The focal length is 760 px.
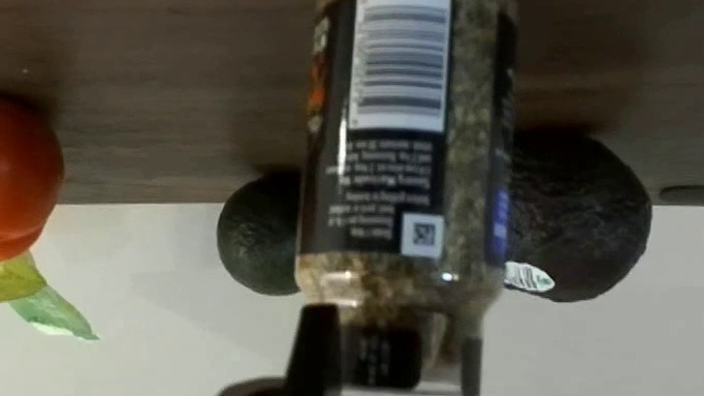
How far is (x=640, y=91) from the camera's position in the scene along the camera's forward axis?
251 mm

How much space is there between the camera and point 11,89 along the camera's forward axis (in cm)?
30.5

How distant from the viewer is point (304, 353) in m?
0.135

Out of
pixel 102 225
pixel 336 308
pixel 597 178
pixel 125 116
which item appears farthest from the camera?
pixel 102 225

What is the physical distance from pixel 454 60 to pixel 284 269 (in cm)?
23.3

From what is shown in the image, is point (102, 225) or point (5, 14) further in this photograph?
point (102, 225)

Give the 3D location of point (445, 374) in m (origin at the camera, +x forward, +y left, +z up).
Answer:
(0.163, -0.021, -0.039)

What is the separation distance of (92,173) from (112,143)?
0.262 feet

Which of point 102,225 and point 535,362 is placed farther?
point 102,225

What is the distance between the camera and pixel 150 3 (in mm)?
220

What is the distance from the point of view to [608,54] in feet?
0.733

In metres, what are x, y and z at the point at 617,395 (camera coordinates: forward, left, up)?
(0.528, -0.193, -0.143)

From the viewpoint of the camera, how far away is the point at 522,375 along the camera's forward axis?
54.7cm

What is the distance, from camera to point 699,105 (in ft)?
0.852

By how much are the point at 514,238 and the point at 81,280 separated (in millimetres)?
480

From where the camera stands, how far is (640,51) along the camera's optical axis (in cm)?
22.0

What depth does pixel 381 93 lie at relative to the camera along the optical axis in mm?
170

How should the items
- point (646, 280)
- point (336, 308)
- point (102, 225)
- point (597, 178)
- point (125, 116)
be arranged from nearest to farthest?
1. point (336, 308)
2. point (597, 178)
3. point (125, 116)
4. point (646, 280)
5. point (102, 225)

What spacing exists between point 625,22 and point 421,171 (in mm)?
79

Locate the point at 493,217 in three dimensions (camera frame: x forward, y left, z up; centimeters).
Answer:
(17.0, -3.2, -0.4)

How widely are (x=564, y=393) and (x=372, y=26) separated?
1.424 ft

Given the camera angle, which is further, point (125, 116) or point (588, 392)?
point (588, 392)
